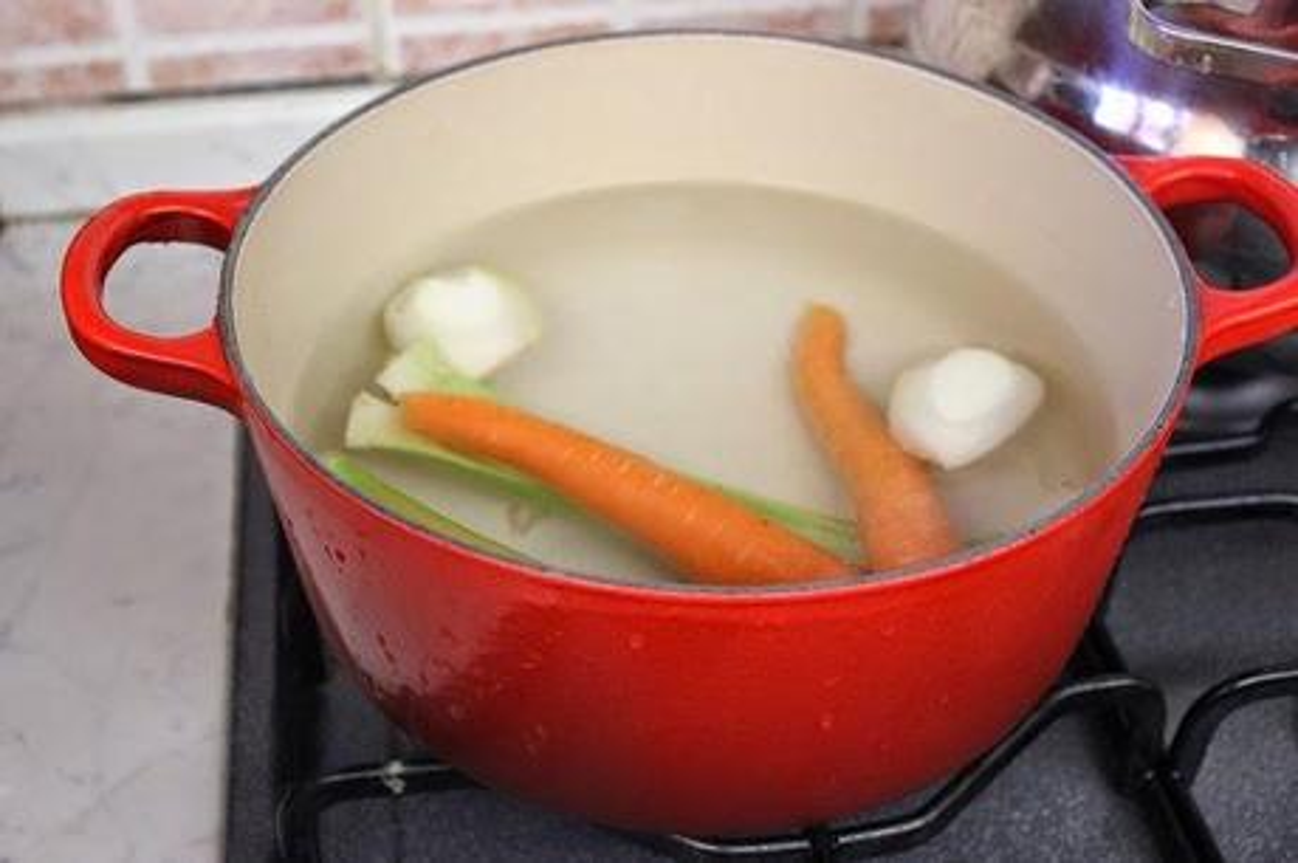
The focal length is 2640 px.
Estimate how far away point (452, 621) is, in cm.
64.2
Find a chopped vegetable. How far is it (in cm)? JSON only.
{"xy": [450, 382], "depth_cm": 79.2}
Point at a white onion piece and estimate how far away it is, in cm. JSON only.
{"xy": [963, 404], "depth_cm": 78.6}
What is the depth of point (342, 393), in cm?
78.6
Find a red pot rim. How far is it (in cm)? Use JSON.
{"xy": [783, 588], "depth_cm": 61.2}
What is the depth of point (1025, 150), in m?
0.786
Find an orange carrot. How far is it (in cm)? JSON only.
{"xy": [627, 494], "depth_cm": 72.7}
